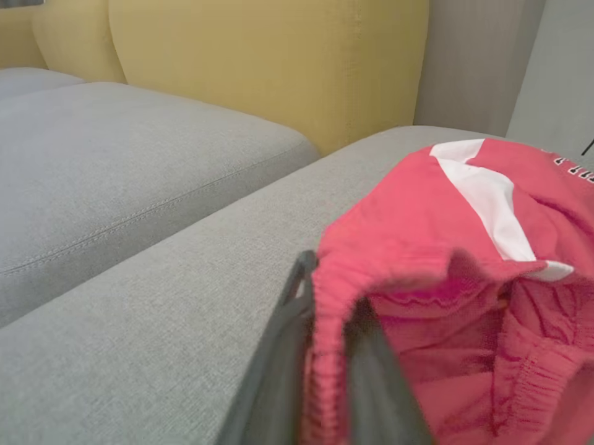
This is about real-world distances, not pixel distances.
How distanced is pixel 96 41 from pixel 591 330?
171.2cm

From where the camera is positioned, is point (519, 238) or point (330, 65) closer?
point (519, 238)

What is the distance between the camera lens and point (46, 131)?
0.661 meters

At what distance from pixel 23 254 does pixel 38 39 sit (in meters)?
2.349

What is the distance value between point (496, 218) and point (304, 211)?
18.3 cm

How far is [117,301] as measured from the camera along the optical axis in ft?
0.762

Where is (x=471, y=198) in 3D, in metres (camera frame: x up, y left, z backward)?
(0.016, -0.111, -0.183)

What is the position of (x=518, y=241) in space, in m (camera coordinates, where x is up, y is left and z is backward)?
(-0.010, -0.118, -0.150)

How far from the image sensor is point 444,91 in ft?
2.436

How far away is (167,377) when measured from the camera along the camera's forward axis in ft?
0.555

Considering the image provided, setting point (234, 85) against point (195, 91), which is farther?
point (195, 91)

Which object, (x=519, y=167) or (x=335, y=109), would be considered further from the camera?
(x=335, y=109)

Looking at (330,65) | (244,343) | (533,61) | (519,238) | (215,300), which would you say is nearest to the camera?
(519,238)

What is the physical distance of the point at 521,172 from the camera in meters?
0.201

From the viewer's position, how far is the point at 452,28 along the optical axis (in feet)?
2.209

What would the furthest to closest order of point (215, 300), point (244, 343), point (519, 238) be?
point (215, 300) > point (244, 343) > point (519, 238)

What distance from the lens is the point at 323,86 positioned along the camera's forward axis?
0.601 m

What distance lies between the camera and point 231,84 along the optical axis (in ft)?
2.580

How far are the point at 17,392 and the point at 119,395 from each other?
68 millimetres

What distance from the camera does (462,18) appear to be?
0.652 m

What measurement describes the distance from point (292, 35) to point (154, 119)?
34.1cm

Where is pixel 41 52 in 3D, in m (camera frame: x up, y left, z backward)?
(1.069, 1.603, -1.983)
